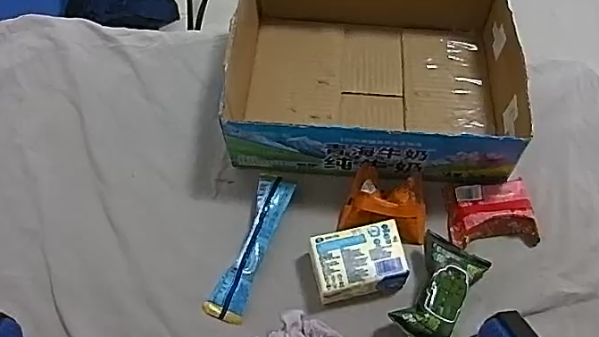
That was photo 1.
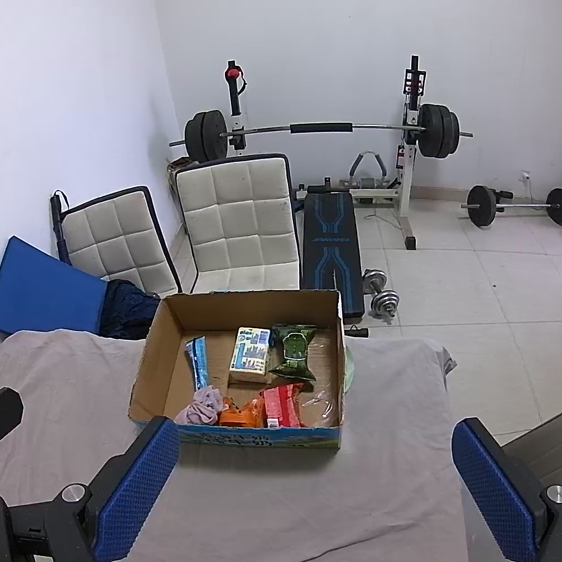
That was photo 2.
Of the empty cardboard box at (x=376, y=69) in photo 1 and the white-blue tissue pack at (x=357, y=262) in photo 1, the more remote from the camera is the empty cardboard box.
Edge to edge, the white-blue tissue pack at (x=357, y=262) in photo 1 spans 9 cm.
